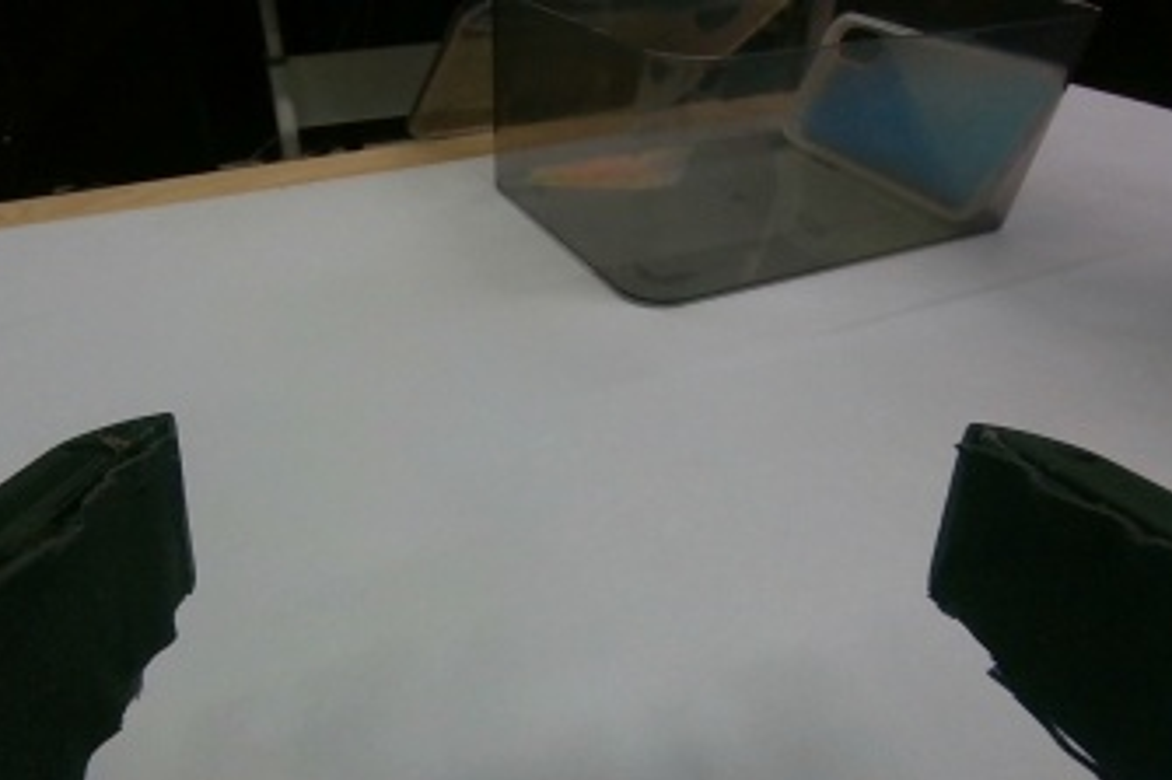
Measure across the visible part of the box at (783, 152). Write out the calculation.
Real span ≈ 25.5 cm
Opposite edges: (495, 152), (1033, 152)
Span in pixels = 1033 − 495 = 538 px
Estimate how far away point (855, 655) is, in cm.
18.5
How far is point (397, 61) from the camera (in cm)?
165.6
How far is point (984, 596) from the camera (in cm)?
8.2
